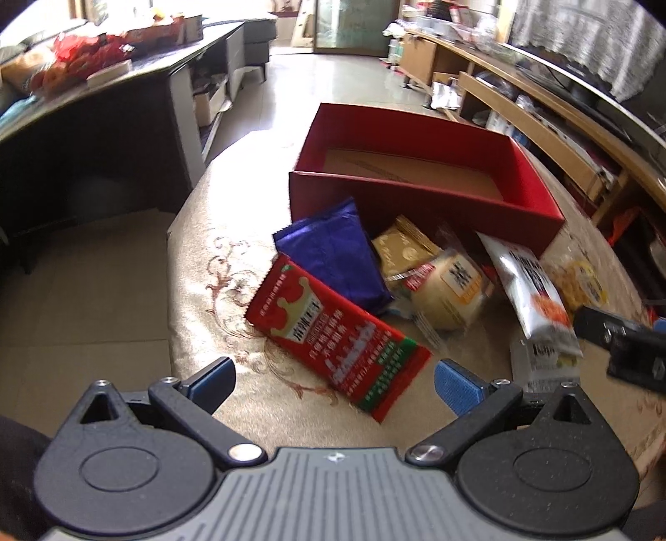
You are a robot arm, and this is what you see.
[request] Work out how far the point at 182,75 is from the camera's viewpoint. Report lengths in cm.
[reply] 39.0cm
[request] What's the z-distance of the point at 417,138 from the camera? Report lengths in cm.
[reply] 36.9cm
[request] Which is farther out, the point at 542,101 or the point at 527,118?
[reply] The point at 527,118
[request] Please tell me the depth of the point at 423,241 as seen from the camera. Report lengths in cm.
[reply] 25.8cm
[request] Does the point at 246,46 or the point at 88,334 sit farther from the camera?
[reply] The point at 246,46
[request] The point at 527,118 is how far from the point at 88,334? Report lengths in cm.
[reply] 112.1cm
